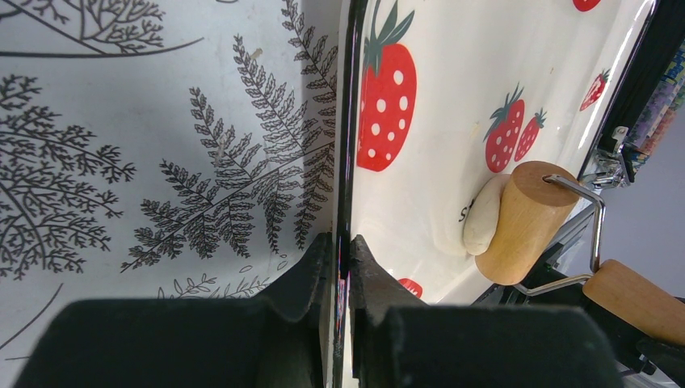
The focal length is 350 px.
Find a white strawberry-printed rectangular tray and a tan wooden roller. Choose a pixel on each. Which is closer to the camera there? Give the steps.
White strawberry-printed rectangular tray: pixel (491, 73), depth ≈ 18.2 cm
Tan wooden roller: pixel (617, 288), depth ≈ 20.3 cm
Depths: 18.2 < 20.3
Closer to the camera: white strawberry-printed rectangular tray
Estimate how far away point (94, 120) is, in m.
0.078
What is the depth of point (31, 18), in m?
0.065
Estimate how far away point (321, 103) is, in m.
0.119
